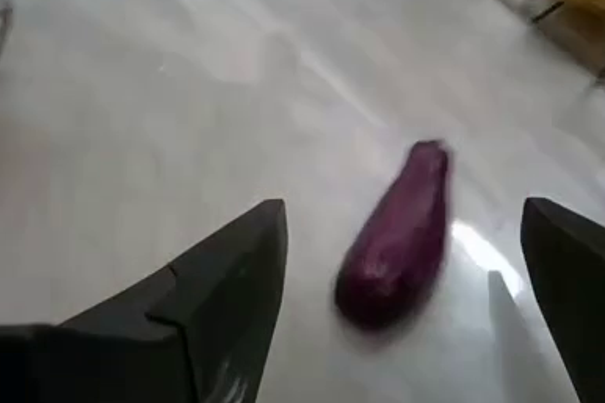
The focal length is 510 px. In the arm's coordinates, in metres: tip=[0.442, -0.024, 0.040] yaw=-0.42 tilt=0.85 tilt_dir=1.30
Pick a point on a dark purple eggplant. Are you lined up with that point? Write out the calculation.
Dark purple eggplant: pixel (391, 267)
Spot straight below the gripper: (413, 258)
Gap right in the image ≈ -0.006 m
Gap up in the image ≈ -0.003 m
Image right, in the arm's axes = (cos(yaw), sin(yaw)) = (cos(-0.42), sin(-0.42)) = (0.913, -0.408)
Image up, in the arm's axes = (-sin(yaw), cos(yaw)) = (0.408, 0.913)
Move = gap right × image right + gap up × image up = -0.006 × (0.913, -0.408) + (-0.003) × (0.408, 0.913) = (-0.007, 0.000) m
Goal = tip + move = (0.442, -0.024) + (-0.007, 0.000) = (0.435, -0.024) m
Length of the move = √((-0.007)² + 0.000²) = 0.007 m
Lined up (within 0.02 m)? 0.007 < 0.02, so yes
